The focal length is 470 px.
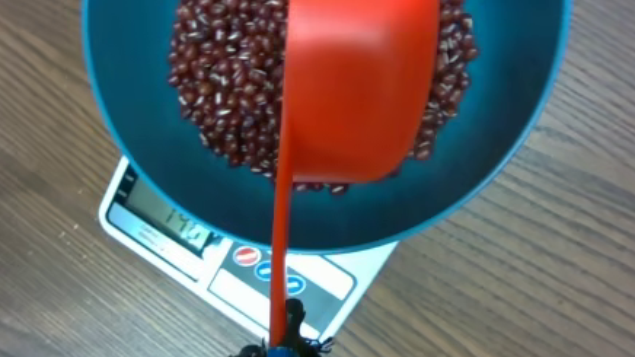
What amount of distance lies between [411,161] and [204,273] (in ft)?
0.427

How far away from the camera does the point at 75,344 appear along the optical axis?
290 millimetres

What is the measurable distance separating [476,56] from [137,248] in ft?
0.668

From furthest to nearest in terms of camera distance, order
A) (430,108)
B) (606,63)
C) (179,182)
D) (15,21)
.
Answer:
(15,21) > (606,63) > (430,108) > (179,182)

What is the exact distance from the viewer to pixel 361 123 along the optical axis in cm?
10.9

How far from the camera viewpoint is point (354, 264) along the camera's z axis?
24.4 centimetres

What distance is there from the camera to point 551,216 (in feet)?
0.827

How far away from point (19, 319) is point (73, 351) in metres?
0.043

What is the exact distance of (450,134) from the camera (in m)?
0.204

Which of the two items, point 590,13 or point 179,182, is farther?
point 590,13

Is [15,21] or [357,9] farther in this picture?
[15,21]

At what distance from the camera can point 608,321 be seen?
25.1cm

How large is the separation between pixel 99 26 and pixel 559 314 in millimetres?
259

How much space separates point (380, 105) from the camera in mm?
108

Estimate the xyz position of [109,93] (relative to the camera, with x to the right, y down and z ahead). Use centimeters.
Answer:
(-7.9, -3.2, 17.7)

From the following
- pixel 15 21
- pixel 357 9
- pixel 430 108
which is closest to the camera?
pixel 357 9

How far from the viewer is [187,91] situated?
210mm

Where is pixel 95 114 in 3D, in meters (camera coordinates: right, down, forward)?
(-0.135, -0.039, 0.282)

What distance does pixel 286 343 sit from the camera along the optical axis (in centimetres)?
8.0

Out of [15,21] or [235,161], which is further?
[15,21]

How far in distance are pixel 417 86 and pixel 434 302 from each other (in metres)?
0.179

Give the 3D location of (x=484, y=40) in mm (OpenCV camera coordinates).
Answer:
(69, -57, 202)

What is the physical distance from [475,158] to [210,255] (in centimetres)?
15.2
